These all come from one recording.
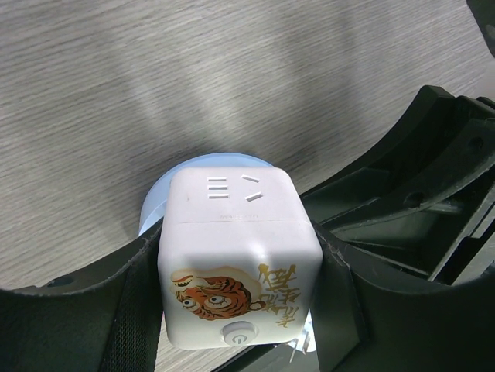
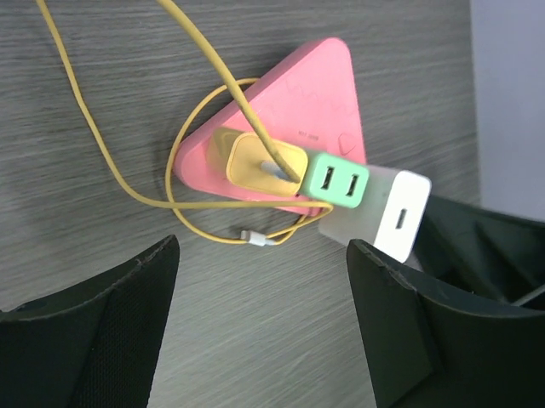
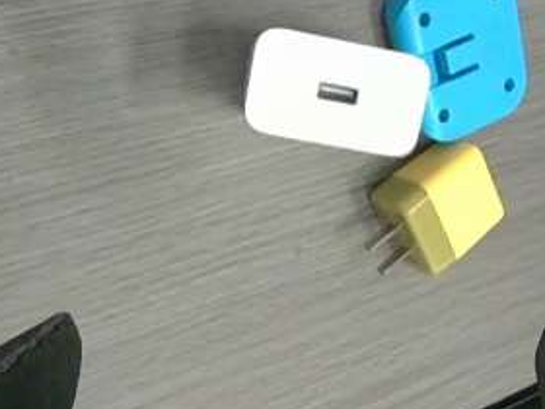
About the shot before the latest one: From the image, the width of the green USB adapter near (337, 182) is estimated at twenty-four millimetres.
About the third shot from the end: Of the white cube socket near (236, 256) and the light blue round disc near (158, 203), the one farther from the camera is the light blue round disc.
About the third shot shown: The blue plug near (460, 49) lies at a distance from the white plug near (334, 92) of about ninety-five millimetres.
